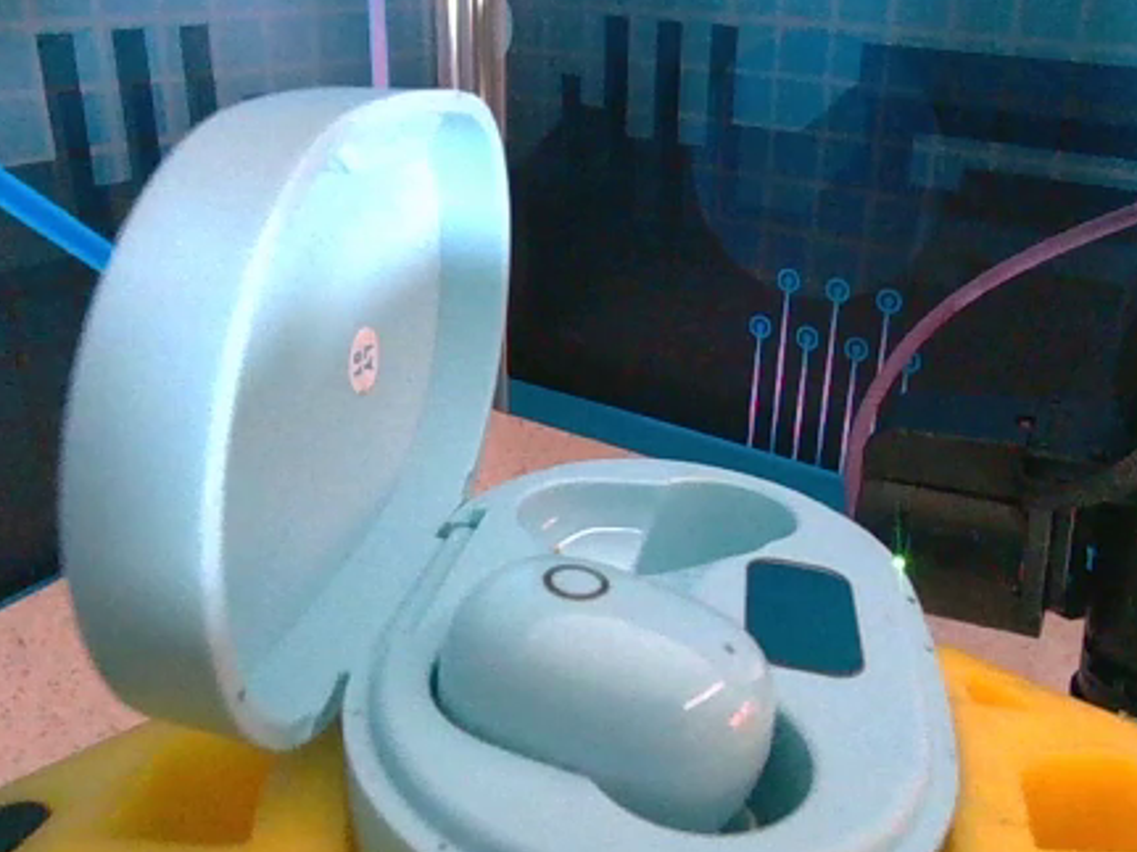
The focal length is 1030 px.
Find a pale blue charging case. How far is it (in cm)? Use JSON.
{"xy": [278, 542], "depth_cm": 6.8}
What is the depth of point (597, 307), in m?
0.821
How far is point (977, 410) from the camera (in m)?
0.324
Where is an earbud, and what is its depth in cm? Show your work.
Pixel: (589, 668)
Endpoints: (459, 606), (765, 755)
Apparent span = √((765 − 459)² + (755 − 606)²) = 340 px
Physical span ≈ 2.0 cm
Depth = focal length × physical span ÷ apparent span = 1030 × 2.0 ÷ 340 = 6.1 cm
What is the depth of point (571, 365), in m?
0.852
